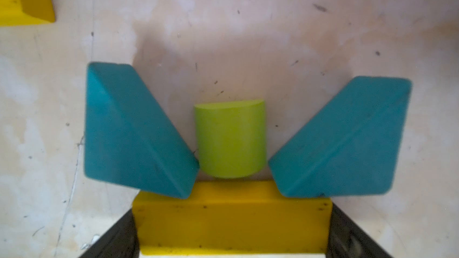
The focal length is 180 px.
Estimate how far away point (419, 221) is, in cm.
10.5
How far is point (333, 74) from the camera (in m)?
0.091
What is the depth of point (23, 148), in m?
0.100
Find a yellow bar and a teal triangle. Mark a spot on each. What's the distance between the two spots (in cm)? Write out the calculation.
Yellow bar: at (234, 218), depth ≈ 8.1 cm
Teal triangle: at (339, 158), depth ≈ 6.7 cm
Offset across the image ≈ 4.7 cm
Depth offset = 8.1 − 6.7 = 1.4 cm
Distance = √(offset across the image² + depth offset²) = √(4.7² + 1.4²) = 4.9 cm
